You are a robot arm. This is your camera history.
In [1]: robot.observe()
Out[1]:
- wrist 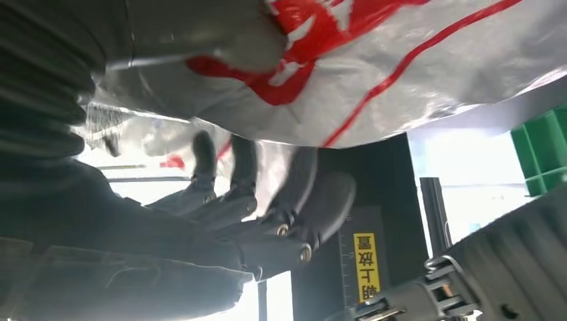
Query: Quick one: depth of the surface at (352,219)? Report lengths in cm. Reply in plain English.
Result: The surface at (352,219) appears at a camera distance of 26.0 centimetres.
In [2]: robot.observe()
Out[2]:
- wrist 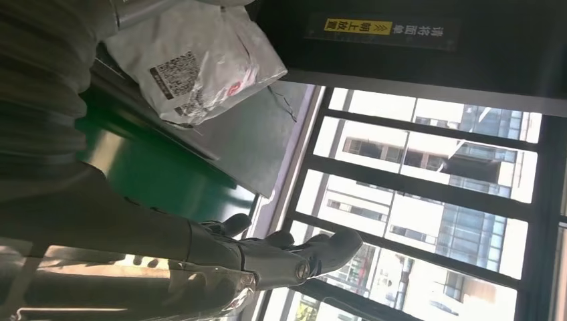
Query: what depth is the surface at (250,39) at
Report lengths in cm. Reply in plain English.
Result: The range from the camera to the surface at (250,39) is 30.1 centimetres.
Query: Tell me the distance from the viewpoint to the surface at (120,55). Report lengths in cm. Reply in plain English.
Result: The estimated depth of the surface at (120,55) from the camera is 23.8 centimetres.
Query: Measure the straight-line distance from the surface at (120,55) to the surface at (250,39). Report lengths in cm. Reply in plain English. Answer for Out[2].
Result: The Euclidean distance from the surface at (120,55) to the surface at (250,39) measures 12.6 centimetres.
